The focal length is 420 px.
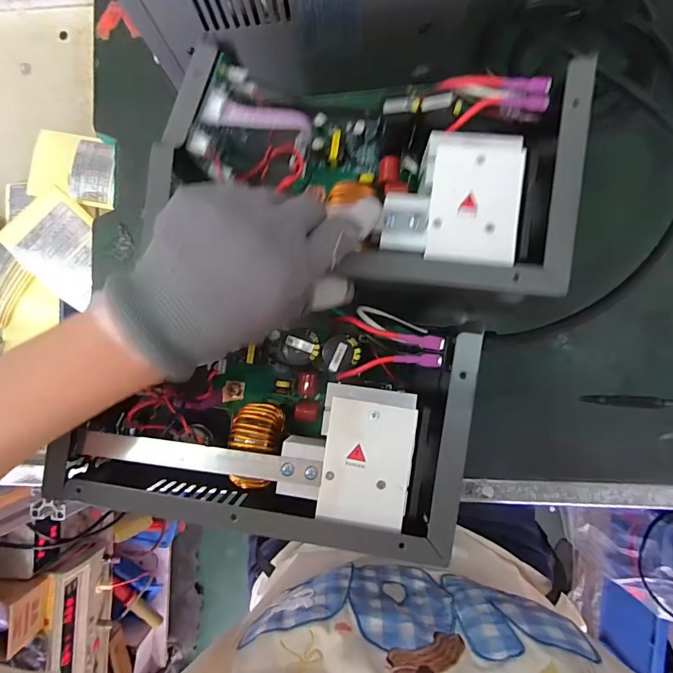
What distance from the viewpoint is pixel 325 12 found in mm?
320

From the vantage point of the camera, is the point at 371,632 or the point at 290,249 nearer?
the point at 290,249

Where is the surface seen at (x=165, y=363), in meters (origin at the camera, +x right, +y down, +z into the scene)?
(-0.089, 0.014, 0.210)

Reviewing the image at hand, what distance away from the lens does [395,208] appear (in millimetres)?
259

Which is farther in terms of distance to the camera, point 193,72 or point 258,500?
point 258,500

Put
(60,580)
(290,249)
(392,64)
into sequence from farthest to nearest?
(60,580) > (392,64) > (290,249)

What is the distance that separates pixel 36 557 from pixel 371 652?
665mm

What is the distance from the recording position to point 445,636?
0.862ft

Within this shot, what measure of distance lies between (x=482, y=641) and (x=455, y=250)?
0.238m

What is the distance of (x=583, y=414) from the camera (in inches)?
15.50

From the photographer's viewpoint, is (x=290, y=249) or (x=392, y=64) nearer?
(x=290, y=249)

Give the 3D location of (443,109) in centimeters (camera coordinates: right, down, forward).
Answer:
(6.5, -14.1, 26.9)

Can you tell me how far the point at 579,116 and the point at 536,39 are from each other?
0.228m

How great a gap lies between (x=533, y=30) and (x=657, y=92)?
0.122 metres

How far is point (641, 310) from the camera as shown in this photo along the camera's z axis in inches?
15.51

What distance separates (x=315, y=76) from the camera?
395 mm

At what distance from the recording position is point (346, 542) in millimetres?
244

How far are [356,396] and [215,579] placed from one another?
120.8 centimetres

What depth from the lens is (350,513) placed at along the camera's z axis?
0.246 m

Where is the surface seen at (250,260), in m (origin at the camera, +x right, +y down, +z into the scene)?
(-0.041, -0.035, 0.194)

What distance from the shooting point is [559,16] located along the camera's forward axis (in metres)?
0.404

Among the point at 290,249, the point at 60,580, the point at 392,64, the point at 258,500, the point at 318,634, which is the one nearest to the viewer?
the point at 290,249

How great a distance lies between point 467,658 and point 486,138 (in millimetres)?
312
